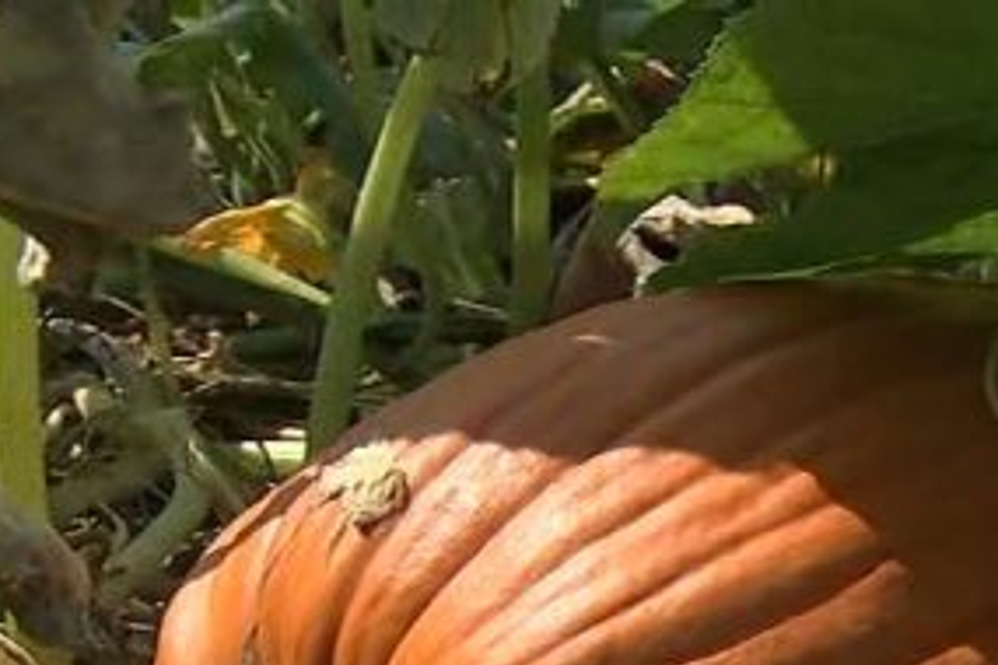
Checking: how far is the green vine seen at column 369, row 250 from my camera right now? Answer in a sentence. The distance from the camera to the green vine seen at column 369, row 250 comes out to 1.60 m.
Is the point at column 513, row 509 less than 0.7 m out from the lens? No.
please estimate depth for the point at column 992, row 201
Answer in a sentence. Seen from the camera, the point at column 992, row 201 lies at a depth of 1.39 m.
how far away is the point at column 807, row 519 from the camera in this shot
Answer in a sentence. The point at column 807, row 519 lies at roughly 1.32 m from the camera.
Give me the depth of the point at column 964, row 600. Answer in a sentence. The point at column 964, row 600 appears at a camera distance of 1.30 m.
